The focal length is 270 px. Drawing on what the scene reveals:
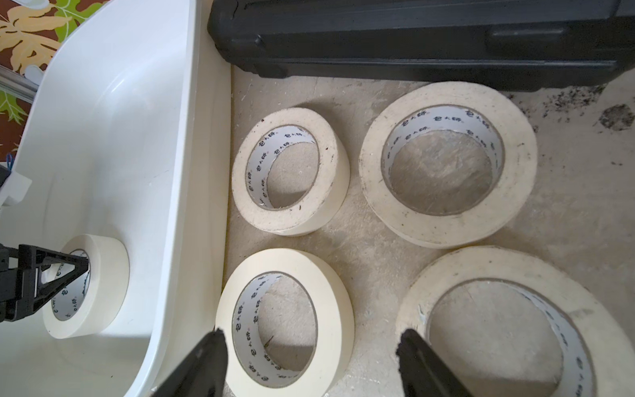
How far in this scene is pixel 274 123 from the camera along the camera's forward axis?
0.268 metres

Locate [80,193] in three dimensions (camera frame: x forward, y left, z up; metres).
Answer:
(0.415, 0.376, 0.008)

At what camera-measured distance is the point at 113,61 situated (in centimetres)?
43.4

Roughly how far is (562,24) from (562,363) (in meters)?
0.193

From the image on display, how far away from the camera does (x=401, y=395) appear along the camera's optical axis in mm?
206

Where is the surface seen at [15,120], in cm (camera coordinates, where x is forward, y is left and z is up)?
(64.3, 75.5, 18.3)

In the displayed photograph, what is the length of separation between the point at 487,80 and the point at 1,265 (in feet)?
1.494

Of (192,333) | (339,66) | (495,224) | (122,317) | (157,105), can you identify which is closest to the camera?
(495,224)

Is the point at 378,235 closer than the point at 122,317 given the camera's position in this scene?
Yes

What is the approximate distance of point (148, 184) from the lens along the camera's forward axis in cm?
37.5

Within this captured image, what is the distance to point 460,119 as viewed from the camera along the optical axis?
0.214 m

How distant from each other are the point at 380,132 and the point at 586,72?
13.2 cm

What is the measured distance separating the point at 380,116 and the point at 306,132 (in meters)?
0.070

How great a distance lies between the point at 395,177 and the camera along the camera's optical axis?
0.245 meters

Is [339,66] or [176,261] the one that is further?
[339,66]

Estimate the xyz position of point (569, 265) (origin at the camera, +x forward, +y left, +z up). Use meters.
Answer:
(0.187, -0.169, -0.042)

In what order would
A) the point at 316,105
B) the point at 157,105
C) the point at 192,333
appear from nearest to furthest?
the point at 192,333, the point at 316,105, the point at 157,105

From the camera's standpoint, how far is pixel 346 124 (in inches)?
10.93

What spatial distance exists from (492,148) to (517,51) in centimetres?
6.2

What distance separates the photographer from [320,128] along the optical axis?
245mm

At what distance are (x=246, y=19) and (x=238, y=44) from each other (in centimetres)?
2.5

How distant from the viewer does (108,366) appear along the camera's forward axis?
0.310m

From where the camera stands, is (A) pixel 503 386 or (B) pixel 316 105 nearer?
(A) pixel 503 386
